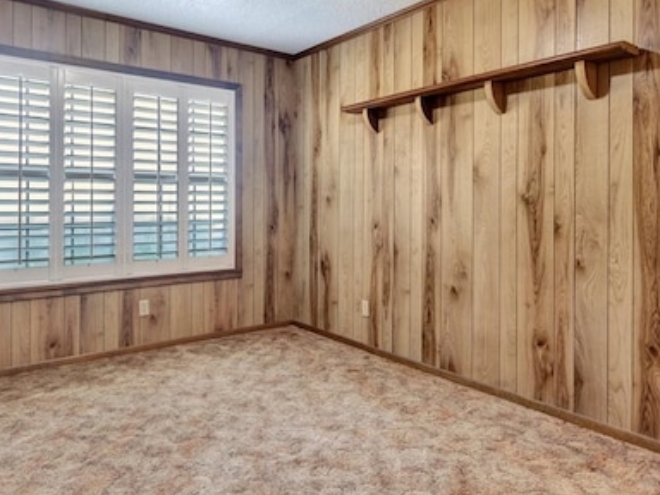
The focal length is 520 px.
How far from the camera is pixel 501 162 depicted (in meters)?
3.05

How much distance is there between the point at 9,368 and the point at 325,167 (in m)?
2.66

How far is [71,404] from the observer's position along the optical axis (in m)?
2.88

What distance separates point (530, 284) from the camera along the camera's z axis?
2963 mm

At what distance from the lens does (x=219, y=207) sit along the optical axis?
13.9 feet

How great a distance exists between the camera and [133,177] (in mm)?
3722

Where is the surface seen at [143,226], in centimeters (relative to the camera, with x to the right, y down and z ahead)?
(-140, -17, 383)

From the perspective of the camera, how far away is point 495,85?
2.95m

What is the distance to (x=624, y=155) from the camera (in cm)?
254

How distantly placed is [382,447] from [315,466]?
35 cm

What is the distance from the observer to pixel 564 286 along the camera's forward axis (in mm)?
2818

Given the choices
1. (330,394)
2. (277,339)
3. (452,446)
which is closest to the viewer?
(452,446)

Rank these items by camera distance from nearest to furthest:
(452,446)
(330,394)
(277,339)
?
(452,446)
(330,394)
(277,339)

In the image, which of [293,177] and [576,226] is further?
[293,177]

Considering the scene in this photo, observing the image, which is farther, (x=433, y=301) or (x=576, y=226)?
(x=433, y=301)

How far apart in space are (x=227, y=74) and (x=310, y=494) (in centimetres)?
326

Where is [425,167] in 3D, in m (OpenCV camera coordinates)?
(0.63, -0.54, 3.49)

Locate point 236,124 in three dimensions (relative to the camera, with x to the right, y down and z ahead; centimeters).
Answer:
(-79, -104, 425)

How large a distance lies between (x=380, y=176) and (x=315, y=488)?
2284 millimetres

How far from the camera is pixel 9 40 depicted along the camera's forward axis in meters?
3.14

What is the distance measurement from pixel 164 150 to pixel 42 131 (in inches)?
33.6

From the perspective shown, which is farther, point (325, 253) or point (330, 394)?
point (325, 253)

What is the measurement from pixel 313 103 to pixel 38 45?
6.97 feet
